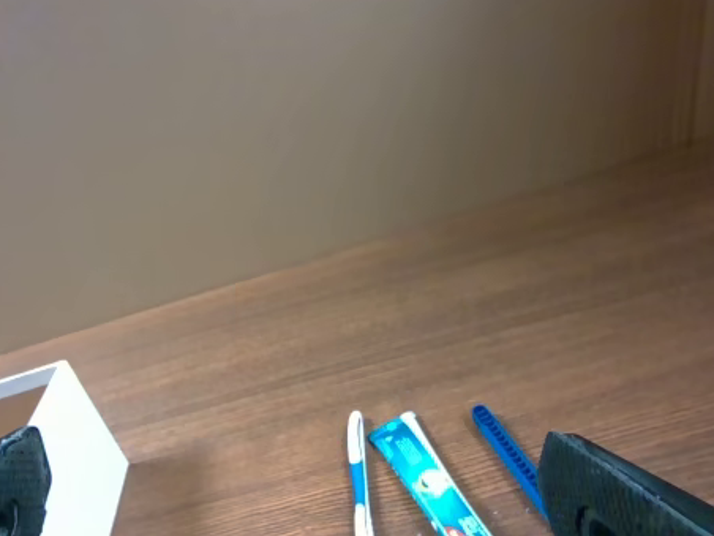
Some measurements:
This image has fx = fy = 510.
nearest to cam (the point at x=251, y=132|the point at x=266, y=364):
The point at x=266, y=364
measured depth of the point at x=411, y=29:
54.2 centimeters
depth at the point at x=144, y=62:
50.3 centimeters
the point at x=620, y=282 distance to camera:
43.6 centimeters
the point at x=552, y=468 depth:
9.7 centimeters
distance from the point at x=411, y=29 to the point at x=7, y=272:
53.4 centimeters
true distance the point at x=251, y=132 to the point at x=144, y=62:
12.9 centimeters
